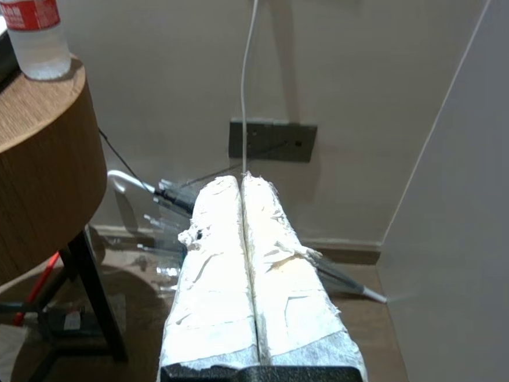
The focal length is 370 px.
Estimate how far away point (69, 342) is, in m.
0.813
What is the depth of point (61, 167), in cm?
41.7
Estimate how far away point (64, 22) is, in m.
0.632
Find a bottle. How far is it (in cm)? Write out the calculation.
Position in the image: (49, 60)
Edges: (11, 43), (62, 30)
Apparent size = √((62 − 11)² + (43 − 30)²) = 53 px
Actual size ≈ 6.2 cm
Depth = focal length × actual size ÷ apparent size = 370 × 6.2 ÷ 53 = 43.3 cm
